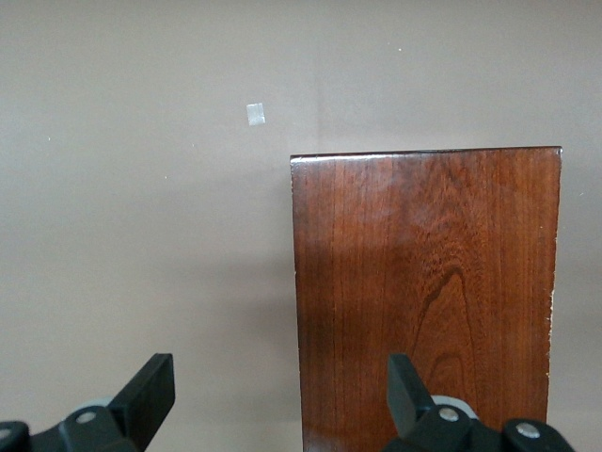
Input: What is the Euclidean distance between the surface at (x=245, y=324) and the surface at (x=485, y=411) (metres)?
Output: 0.355 m
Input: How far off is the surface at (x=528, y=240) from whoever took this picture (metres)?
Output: 0.349 m
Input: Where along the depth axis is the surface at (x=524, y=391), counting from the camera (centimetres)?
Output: 37.2 cm
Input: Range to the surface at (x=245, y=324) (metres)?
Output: 0.585 m
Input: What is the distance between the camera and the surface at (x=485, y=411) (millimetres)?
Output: 375 mm
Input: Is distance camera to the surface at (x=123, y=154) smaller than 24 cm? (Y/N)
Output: N
